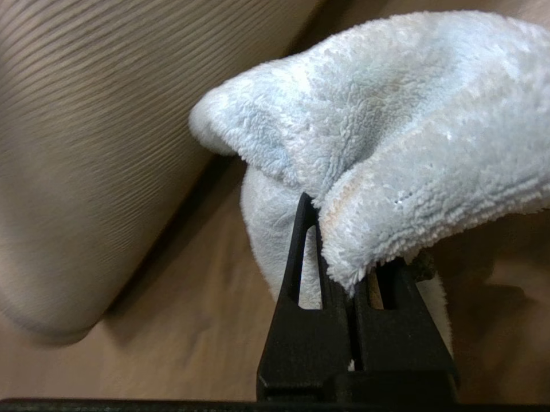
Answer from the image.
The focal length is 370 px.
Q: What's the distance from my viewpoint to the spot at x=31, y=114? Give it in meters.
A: I'd say 0.212 metres.
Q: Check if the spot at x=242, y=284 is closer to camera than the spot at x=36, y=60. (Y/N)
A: N
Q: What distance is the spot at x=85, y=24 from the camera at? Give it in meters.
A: About 0.182 metres from the camera.
